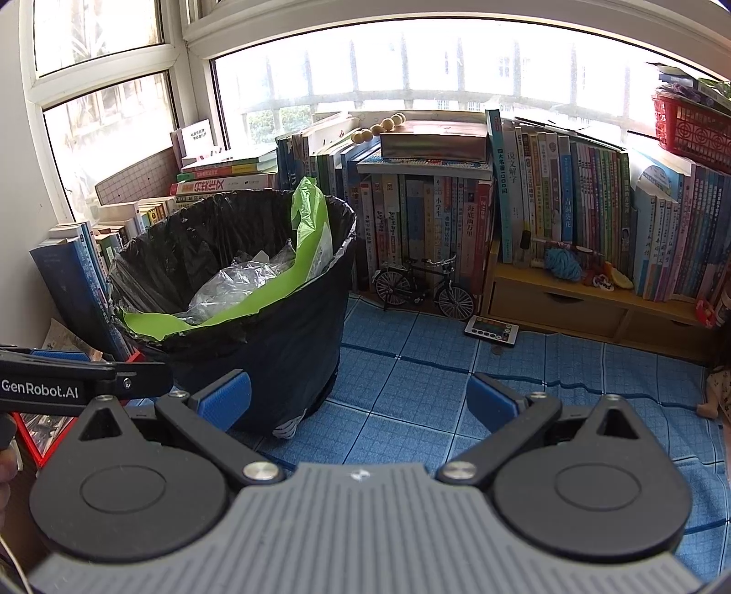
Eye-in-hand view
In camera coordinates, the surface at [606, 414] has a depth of 6.8 cm.
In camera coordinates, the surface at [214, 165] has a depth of 58.3 cm.
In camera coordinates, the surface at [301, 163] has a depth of 51.1 cm.
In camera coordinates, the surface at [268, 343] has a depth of 25.1 cm.
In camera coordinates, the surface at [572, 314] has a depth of 47.7 cm.
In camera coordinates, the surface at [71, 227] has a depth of 39.5 cm.
